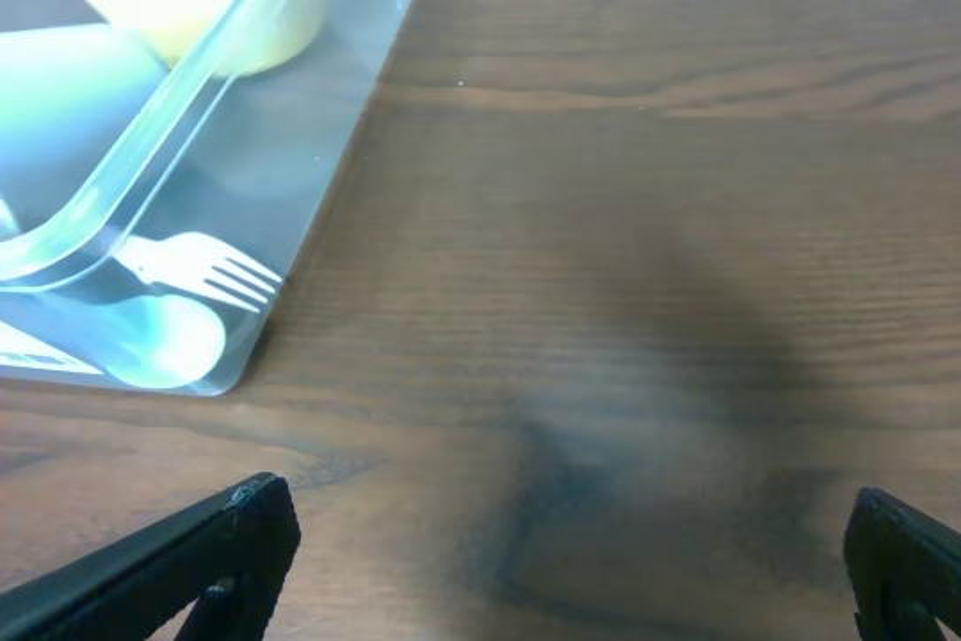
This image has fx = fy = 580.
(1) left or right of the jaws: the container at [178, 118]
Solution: left
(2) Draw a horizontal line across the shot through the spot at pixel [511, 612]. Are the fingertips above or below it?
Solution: above
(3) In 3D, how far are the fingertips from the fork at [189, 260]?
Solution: 0.157 meters
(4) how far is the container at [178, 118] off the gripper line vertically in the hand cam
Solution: up 0.055 meters
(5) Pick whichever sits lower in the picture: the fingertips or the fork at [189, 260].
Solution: the fingertips
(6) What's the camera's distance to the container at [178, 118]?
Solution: 0.164 meters
